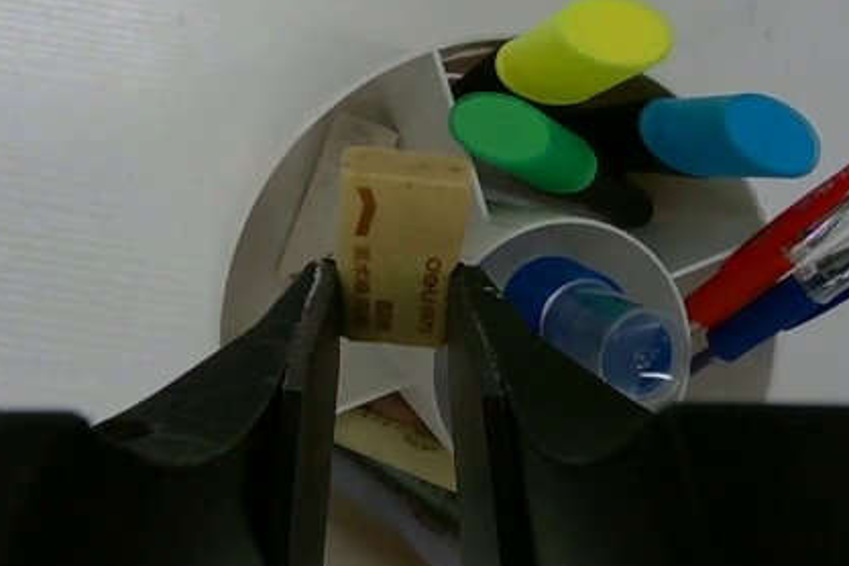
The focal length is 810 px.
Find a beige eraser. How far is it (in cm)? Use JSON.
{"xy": [402, 214], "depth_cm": 13.4}
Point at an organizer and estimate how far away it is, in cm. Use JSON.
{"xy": [420, 92], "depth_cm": 19.3}
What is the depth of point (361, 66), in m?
0.281
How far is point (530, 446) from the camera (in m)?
0.064
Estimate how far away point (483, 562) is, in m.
0.090
